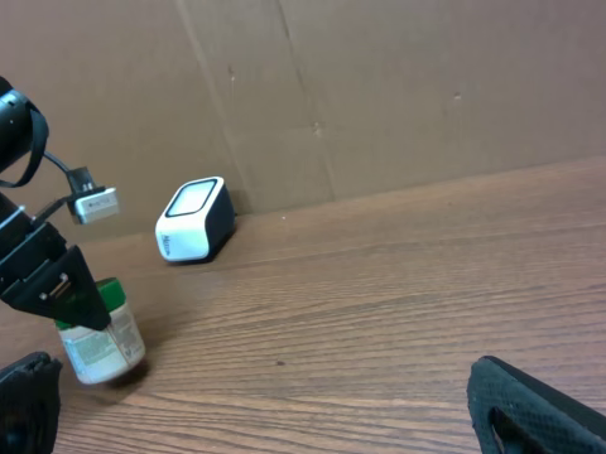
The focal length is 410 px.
Prompt: What's the distance to pixel (285, 198) from the camera position?
1. 1.26 metres
2. 0.68 metres
3. 0.36 metres
Response: 2. 0.68 metres

Prompt: Can you tell how far pixel (217, 188) is from the camera?
1. 1.03 metres
2. 0.61 metres
3. 0.37 metres
Response: 2. 0.61 metres

Prompt: depth of pixel (582, 85)
1. 0.32 metres
2. 0.50 metres
Response: 2. 0.50 metres

Prompt: Estimate how far from the lens pixel (68, 255) is.
1. 0.18 metres
2. 0.33 metres
Response: 2. 0.33 metres

Prompt: How far would I have to move to get from pixel (296, 237) to pixel (582, 85) in a straight line?
1. 0.78 metres
2. 0.10 metres
3. 0.39 metres
4. 0.20 metres
Response: 3. 0.39 metres

